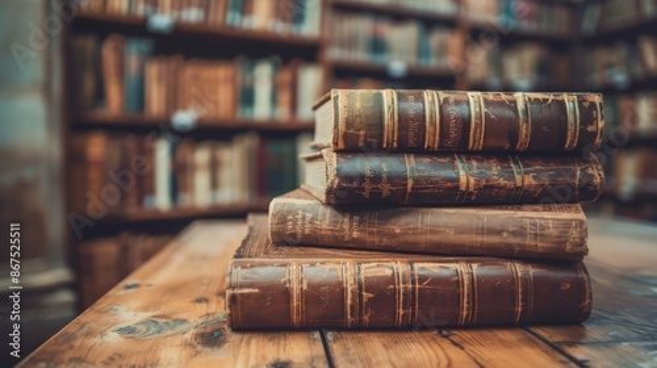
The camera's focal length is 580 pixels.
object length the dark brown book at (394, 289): 0.239 m
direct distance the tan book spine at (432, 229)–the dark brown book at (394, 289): 0.051 m
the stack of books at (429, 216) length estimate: 0.264 m
